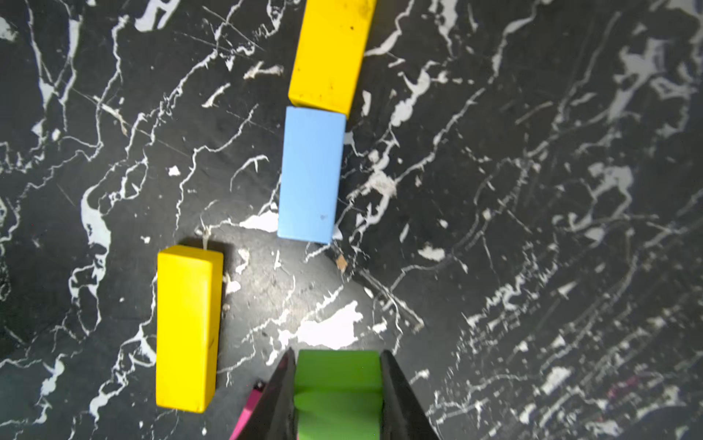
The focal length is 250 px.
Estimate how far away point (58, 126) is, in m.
0.13
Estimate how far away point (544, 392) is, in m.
0.16
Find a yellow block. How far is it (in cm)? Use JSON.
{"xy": [189, 285], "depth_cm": 13.3}
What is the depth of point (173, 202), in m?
0.14
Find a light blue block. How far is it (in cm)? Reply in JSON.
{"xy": [313, 135], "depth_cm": 11.8}
